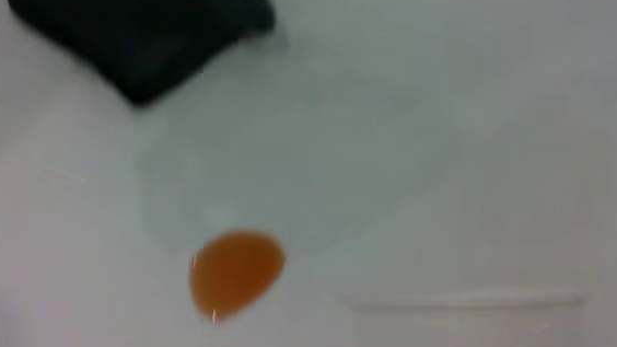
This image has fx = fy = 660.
Give me the width of the orange blob, please.
4.0 cm
